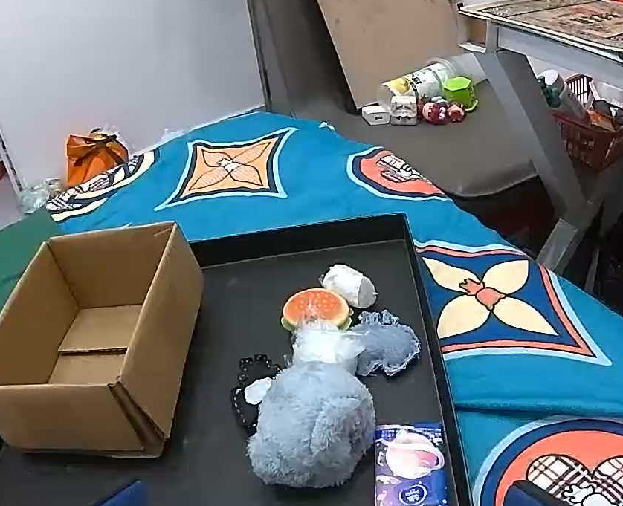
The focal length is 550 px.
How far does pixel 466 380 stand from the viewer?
447 mm

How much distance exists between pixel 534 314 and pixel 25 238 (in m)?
0.712

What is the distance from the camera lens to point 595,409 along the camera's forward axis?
391 mm

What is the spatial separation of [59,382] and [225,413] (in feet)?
0.609

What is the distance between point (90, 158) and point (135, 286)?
119.8 centimetres

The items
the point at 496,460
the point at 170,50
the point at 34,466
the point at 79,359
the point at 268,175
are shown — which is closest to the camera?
the point at 496,460

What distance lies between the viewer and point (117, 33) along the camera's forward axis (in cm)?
164.9

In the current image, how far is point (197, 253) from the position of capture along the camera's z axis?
608 mm

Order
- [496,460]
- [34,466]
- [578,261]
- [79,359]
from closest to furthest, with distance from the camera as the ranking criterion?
[496,460]
[34,466]
[79,359]
[578,261]

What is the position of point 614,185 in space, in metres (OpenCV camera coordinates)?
(0.530, -0.139, 0.878)

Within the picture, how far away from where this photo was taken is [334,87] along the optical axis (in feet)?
3.361

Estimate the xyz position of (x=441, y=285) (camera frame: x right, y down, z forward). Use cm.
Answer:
(12.8, 3.0, 53.9)

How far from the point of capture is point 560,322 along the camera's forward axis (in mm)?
480

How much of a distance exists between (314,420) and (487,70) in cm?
44.5

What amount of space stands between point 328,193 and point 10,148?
136.9 cm

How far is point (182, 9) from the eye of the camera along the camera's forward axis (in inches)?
68.24

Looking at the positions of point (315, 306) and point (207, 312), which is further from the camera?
point (207, 312)

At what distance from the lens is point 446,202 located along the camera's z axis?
653mm

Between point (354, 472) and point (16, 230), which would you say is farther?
point (16, 230)

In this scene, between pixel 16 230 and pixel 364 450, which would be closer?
pixel 364 450

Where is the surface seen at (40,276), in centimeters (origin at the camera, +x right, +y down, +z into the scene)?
(-27.3, 1.5, 51.6)

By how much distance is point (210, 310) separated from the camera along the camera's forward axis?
1.834 ft

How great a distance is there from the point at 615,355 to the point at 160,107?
67.42 inches
